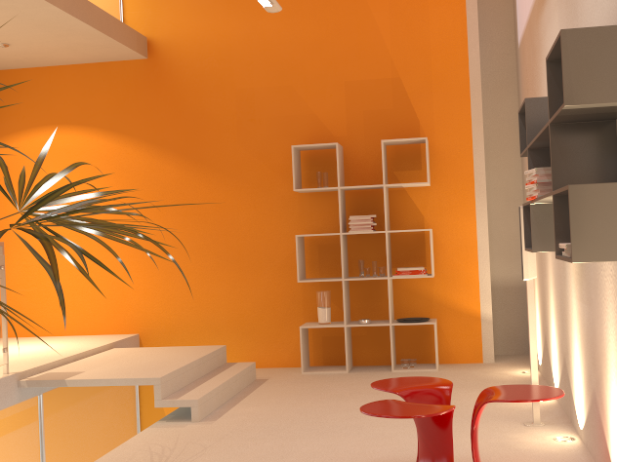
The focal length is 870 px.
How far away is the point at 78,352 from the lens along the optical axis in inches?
275

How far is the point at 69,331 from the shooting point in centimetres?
834

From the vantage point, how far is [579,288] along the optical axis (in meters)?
4.55

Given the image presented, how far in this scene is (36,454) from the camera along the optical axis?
6.26m

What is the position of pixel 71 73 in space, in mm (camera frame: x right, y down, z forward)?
(-2266, -1510, 8332)

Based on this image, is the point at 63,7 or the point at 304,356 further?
the point at 304,356

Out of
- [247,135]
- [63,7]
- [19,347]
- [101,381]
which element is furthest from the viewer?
[247,135]

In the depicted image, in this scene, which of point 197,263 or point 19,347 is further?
point 197,263

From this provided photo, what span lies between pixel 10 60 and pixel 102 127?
1020mm

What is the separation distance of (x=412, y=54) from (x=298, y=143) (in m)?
1.32

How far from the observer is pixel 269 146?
8009mm

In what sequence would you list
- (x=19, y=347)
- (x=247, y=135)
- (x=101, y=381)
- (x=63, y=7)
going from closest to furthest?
(x=101, y=381) < (x=63, y=7) < (x=19, y=347) < (x=247, y=135)

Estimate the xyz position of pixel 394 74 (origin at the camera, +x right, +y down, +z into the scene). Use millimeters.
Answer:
(783, -1420, 7818)

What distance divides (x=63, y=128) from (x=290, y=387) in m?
3.45

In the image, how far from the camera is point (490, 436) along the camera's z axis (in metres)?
4.94

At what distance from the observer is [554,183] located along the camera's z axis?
132 inches

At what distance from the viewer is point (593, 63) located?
113 inches

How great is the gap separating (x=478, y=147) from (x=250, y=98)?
7.03ft

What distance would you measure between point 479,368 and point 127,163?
3764 mm

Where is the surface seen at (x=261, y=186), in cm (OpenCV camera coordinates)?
(-44, -41, 802)

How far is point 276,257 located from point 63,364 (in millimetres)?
2207

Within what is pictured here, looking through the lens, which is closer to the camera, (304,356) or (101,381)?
(101,381)

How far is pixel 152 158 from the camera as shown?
26.9 feet
